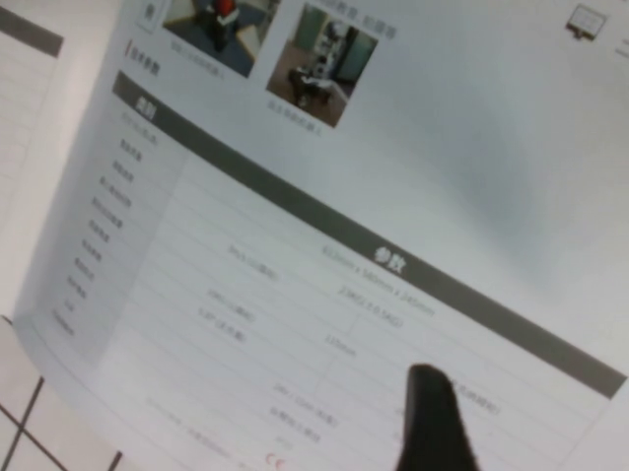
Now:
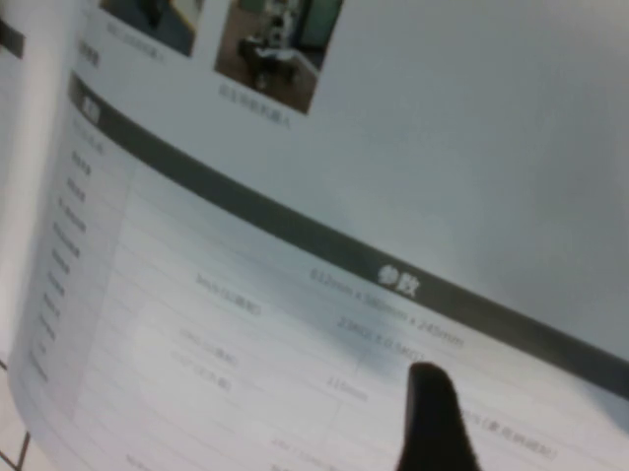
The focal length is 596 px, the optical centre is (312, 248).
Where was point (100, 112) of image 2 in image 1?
[155, 111]
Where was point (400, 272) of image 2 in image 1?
[392, 253]
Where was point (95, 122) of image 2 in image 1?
[149, 118]
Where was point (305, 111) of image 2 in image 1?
[333, 126]
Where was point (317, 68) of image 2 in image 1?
[347, 96]
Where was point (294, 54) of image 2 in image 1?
[331, 84]
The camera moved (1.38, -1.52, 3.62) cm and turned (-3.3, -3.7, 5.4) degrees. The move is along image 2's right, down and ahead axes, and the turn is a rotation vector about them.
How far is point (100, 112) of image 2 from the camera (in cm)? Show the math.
Same point in image 1: (155, 111)
Lens distortion: small
Corrected for the turn = (155, 111) rotated by (3.3, 3.7, -5.4) degrees = (180, 90)
Parallax in x = 180 − 100 = 80 px
Pixels from centre = 180 − 312 = -132 px
Depth = (focal length × move right − pixels from centre × move ahead) ÷ parallax = (596 × 1.38 − (-132) × 3.62) ÷ 80 = (822.48 − (-477.84)) ÷ 80 = 1300.32 ÷ 80 = 16.3 cm
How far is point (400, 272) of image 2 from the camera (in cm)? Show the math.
Same point in image 1: (392, 253)
Lens distortion: small
Corrected for the turn = (392, 253) rotated by (3.3, 3.7, -5.4) degrees = (430, 209)
Parallax in y = 209 − 272 = -63 px
Pixels from centre = 209 − 248 = -39 px
Depth = (focal length × move down − pixels from centre × move ahead) ÷ parallax = (596 × (-1.52) − (-39) × 3.62) ÷ (-63) = (-905.92 − (-141.18)) ÷ (-63) = -764.74 ÷ (-63) = 12.1 cm
